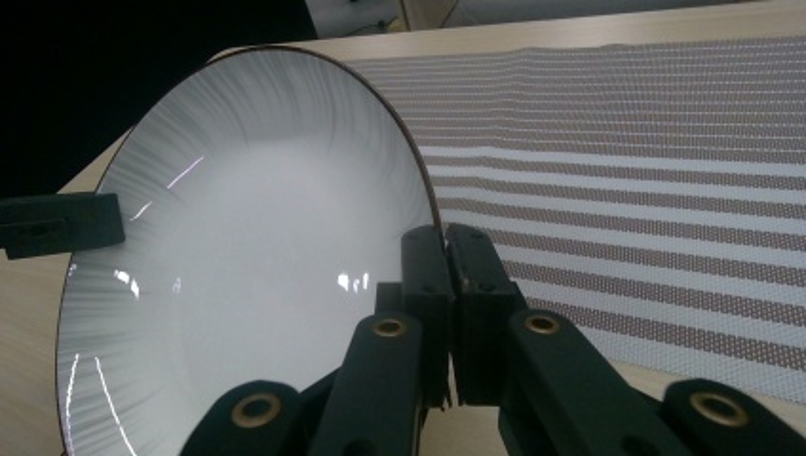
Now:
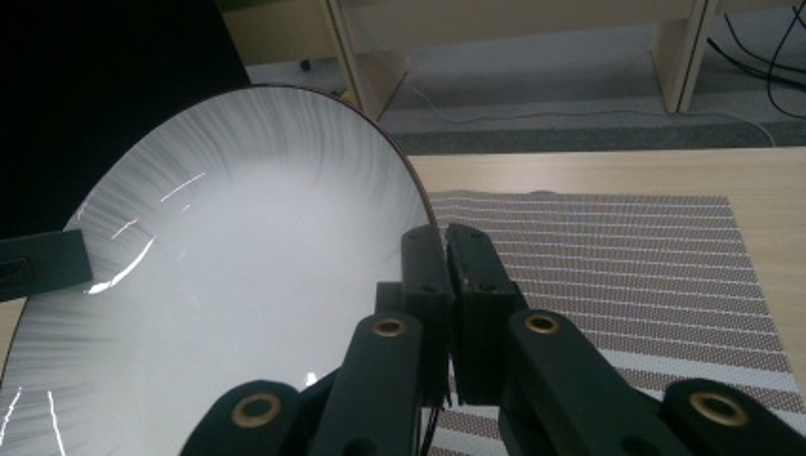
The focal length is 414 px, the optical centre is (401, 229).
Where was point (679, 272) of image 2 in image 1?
[757, 98]
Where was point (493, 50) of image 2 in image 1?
out of view
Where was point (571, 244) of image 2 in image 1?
[642, 83]
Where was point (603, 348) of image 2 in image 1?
[671, 158]
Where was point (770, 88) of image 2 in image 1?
out of view
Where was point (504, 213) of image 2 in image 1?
[574, 63]
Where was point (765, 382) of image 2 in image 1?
out of view
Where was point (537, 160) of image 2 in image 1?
[609, 20]
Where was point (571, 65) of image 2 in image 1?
out of view
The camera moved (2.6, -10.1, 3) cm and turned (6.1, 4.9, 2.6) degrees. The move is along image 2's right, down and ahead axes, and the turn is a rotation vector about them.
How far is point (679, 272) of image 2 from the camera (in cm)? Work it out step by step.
In image 1: (757, 98)
Lens distortion: small
Without the rotation = (757, 98) rotated by (-6.1, -4.9, -2.6) degrees = (686, 138)
Disparity in y = 138 − 272 = -134 px
Pixels from centre = 138 − 229 = -91 px
Depth = (focal length × move down − pixels from centre × move ahead) / disparity = (414 × (-10.1) − (-91) × 3) / (-134) = (-4181.4 − (-273)) / (-134) = -3908.4 / (-134) = 29.2 cm
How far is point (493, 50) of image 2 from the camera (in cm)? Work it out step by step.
In image 1: out of view, so can't triangulate
Depth by eye ≈ 205.3 cm
